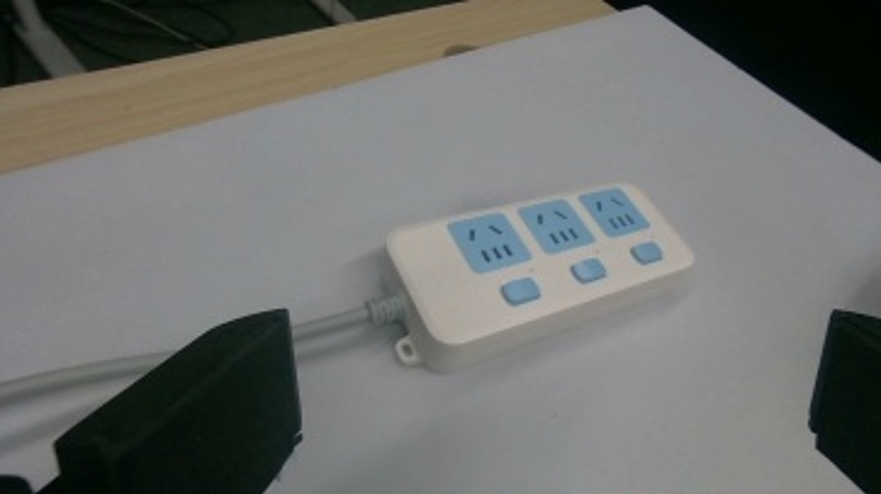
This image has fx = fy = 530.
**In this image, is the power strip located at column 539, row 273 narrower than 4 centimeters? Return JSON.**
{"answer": false}

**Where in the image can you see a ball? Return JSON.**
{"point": null}

